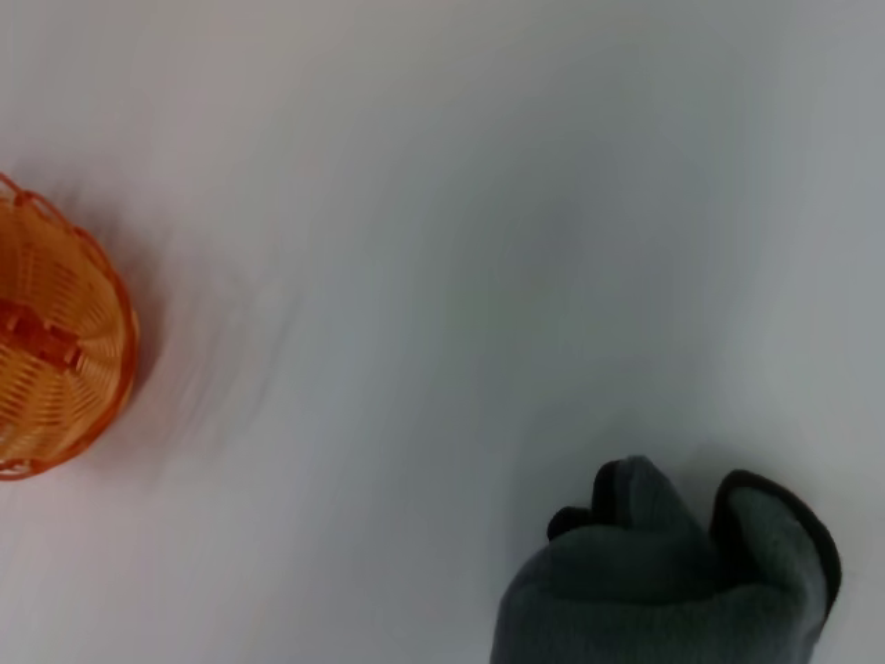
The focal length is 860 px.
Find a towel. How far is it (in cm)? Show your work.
Location: (679, 581)
Edges: (530, 560), (838, 560)
Apparent span = 838 − 530 = 308 px
Real span ≈ 9.4 cm
Depth = focal length × real span / apparent span = 860 × 9.4 / 308 = 26.2 cm
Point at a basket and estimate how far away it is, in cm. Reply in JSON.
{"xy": [56, 352], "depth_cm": 30.6}
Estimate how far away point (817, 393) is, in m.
0.302
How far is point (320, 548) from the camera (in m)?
0.323
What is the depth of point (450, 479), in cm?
31.8
